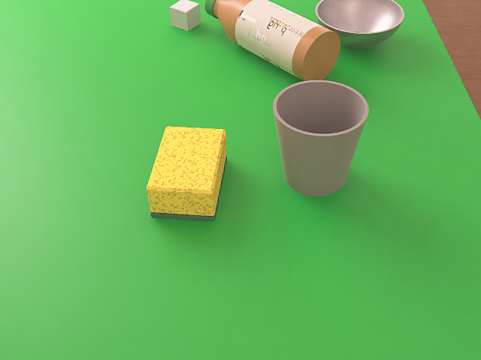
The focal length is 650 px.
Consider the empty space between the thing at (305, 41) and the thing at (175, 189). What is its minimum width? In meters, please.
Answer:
0.13m
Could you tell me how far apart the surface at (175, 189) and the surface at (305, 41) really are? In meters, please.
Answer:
0.23m
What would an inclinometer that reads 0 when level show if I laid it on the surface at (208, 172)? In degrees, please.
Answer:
0 degrees
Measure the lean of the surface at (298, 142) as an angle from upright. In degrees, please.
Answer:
9 degrees
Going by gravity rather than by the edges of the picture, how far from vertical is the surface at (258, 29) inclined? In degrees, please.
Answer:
32 degrees
